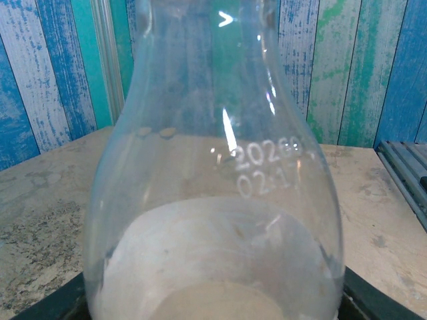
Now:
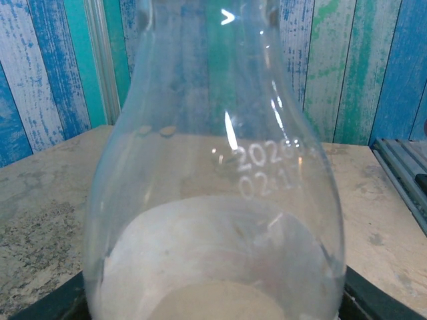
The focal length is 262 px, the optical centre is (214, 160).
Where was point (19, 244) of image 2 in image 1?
[26, 241]
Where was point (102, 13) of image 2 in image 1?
[109, 15]
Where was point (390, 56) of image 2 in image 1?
[395, 58]
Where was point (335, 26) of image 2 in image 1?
[340, 28]
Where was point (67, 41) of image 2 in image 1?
[75, 43]
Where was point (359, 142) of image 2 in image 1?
[363, 144]
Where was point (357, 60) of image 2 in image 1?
[362, 62]
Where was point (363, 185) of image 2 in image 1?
[368, 187]
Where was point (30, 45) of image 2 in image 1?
[39, 48]
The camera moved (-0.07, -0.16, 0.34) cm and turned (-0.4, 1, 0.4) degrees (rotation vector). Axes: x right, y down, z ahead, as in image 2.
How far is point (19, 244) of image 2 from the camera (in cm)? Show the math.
Match in image 1: (26, 241)
Lens distortion: small
Without the rotation = (26, 241) rotated by (0.4, -1, -0.4) degrees = (20, 241)
Shift in y = 241 − 244 = -3 px, too small to triangulate
Depth by eye ≈ 30.8 cm
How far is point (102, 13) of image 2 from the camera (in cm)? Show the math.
Match in image 1: (109, 15)
Lens distortion: small
Without the rotation = (109, 15) rotated by (0.4, -1, -0.4) degrees = (102, 12)
Shift in y = 12 − 13 = -1 px, too small to triangulate
Depth by eye ≈ 69.4 cm
